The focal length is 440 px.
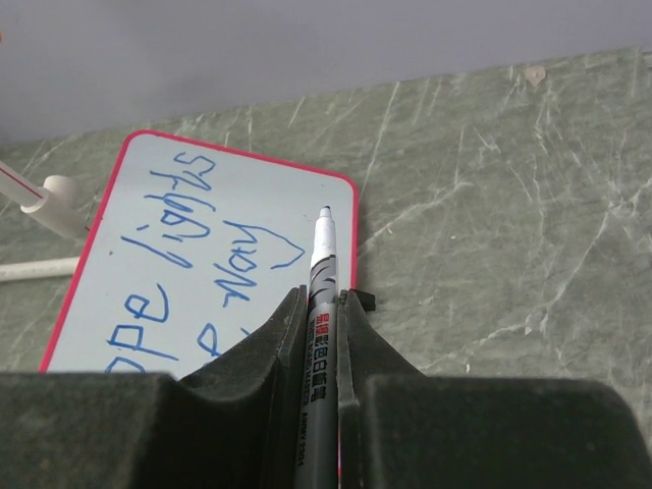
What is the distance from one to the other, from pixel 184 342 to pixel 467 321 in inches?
11.51

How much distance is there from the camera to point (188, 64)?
67.3 centimetres

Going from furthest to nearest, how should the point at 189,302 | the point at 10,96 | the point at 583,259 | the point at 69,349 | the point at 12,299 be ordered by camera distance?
the point at 10,96 → the point at 12,299 → the point at 583,259 → the point at 189,302 → the point at 69,349

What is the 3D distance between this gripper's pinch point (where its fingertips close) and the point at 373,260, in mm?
395

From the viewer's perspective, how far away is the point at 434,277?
509mm

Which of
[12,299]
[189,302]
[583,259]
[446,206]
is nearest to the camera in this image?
[189,302]

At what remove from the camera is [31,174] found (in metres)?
0.802

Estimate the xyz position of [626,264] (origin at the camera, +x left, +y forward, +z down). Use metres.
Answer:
(-0.320, 0.457, 0.021)

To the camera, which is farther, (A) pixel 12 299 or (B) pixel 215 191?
(A) pixel 12 299

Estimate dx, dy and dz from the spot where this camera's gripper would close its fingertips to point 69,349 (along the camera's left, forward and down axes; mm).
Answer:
(223, 242, 74)

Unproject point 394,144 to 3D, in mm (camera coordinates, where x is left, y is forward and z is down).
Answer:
(-96, 612, -140)

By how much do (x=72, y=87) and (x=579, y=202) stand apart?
773 millimetres

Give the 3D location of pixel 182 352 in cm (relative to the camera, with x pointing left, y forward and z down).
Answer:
(13.3, 41.7, 10.1)

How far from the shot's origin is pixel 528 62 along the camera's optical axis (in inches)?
24.27

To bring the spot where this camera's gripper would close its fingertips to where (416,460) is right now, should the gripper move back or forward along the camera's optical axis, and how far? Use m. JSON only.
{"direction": "back", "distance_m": 0.119}

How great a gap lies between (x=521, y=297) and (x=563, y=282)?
0.158 ft

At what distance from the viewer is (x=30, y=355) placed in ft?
2.028

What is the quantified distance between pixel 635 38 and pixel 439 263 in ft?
1.355

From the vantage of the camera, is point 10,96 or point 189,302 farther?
point 10,96

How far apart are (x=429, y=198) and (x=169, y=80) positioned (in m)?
0.451

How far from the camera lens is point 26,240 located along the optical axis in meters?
0.724

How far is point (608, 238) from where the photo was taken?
1.556 feet

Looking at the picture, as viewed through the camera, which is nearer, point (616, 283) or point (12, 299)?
point (616, 283)

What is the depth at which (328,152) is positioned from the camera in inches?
25.07

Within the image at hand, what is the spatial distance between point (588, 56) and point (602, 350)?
410 mm

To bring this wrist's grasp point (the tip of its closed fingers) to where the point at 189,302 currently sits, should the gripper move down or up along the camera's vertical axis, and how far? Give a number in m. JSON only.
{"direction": "down", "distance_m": 0.039}

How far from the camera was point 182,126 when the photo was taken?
0.750m
